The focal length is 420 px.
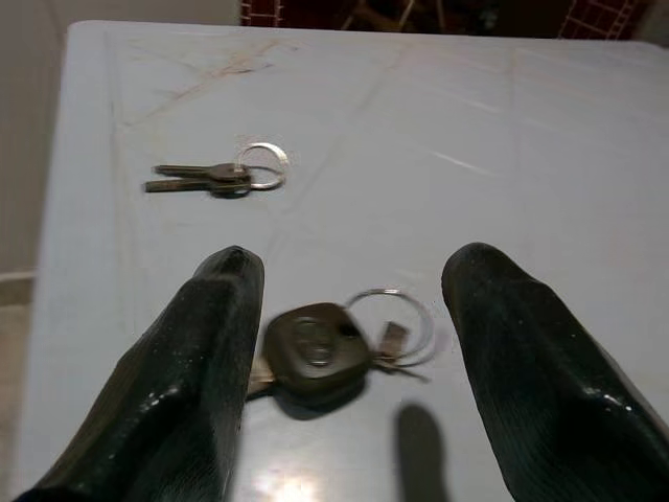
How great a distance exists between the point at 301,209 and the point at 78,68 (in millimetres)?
209

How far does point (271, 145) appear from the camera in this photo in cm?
22.9

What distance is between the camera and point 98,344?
0.132m

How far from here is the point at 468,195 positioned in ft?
0.758

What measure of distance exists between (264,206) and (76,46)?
0.238 metres

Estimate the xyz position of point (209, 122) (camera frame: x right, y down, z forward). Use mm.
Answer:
(-74, -71, 251)

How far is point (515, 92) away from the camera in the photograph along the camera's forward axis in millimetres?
371

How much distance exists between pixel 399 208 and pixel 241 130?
0.107m

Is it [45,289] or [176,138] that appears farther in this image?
[176,138]

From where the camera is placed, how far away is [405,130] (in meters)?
0.281

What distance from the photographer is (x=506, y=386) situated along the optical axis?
0.070 metres

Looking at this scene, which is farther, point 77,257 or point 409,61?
point 409,61

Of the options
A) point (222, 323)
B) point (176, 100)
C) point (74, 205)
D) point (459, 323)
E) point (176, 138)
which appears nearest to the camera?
point (222, 323)

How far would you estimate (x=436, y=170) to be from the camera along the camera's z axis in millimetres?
246

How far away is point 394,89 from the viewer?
13.22 inches

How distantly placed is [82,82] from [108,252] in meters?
0.171

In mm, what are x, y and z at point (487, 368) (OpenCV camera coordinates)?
(28, 23, 77)

